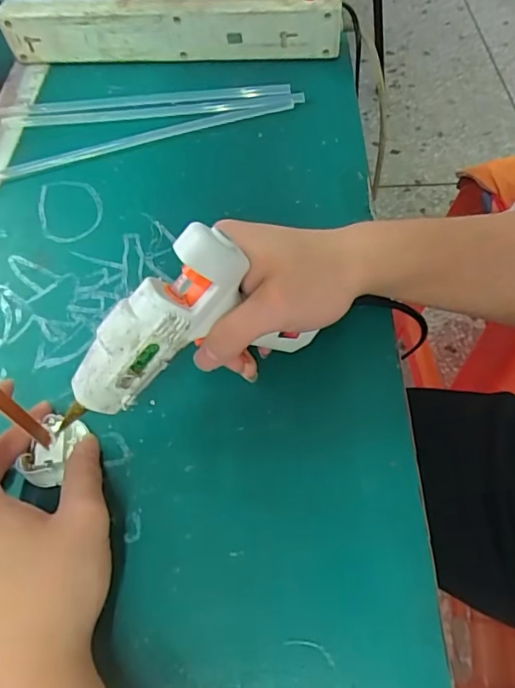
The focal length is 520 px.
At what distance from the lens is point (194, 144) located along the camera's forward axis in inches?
16.87

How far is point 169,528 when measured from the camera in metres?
0.277

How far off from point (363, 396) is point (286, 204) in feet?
0.551

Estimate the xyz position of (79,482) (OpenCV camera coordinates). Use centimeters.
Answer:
(-8.6, 6.6, 25.8)

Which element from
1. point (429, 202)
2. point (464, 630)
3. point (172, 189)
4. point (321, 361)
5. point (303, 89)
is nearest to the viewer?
point (321, 361)

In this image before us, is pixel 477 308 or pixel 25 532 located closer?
pixel 25 532

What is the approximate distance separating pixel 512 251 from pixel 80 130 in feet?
1.206

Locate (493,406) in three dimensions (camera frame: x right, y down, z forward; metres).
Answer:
(0.222, 0.058, 0.488)

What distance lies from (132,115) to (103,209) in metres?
0.120

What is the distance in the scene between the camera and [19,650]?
20.4 centimetres

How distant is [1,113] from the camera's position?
466 mm

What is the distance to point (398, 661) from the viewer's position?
9.58 inches

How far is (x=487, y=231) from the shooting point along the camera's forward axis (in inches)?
12.08

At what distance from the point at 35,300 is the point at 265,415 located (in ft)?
0.591

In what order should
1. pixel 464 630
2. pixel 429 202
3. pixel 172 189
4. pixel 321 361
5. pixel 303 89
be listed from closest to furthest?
pixel 321 361, pixel 172 189, pixel 303 89, pixel 464 630, pixel 429 202

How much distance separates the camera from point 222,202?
15.64 inches

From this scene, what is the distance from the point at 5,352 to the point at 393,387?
24.5 cm

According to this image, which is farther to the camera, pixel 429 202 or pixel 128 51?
pixel 429 202

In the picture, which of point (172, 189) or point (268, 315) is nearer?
point (268, 315)

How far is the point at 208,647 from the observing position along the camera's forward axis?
0.250m

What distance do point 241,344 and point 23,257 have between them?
0.686 ft

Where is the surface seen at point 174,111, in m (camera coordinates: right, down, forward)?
(-0.075, -0.209, 0.453)

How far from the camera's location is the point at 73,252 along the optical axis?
0.378m
